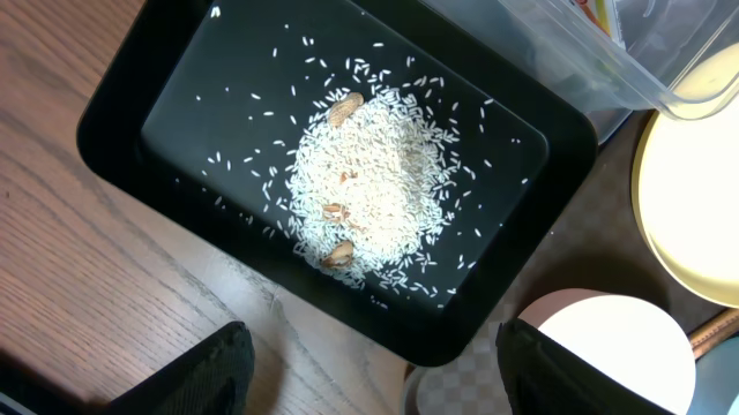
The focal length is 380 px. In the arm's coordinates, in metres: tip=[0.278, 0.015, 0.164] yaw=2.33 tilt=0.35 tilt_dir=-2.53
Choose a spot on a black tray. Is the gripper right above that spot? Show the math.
Black tray: pixel (155, 127)
Where the gripper would land: (357, 229)
Offset right in the image ≈ -0.138 m
Offset up in the image ≈ 0.069 m
Image right, in the arm's axes = (cos(yaw), sin(yaw)) = (cos(2.33), sin(2.33)) = (-0.688, 0.725)
Image up, in the arm's axes = (-sin(yaw), cos(yaw)) = (-0.725, -0.688)
Move = offset right * image right + offset up * image up = -0.138 * (-0.688, 0.725) + 0.069 * (-0.725, -0.688) = (0.045, -0.148) m
New position = tip + move = (0.278, 0.015) + (0.045, -0.148) = (0.323, -0.133) m
Length of the move = sqrt(0.045^2 + (-0.148)^2) = 0.155 m
Lined up (within 0.02 m)? 0.155 >= 0.02, so no
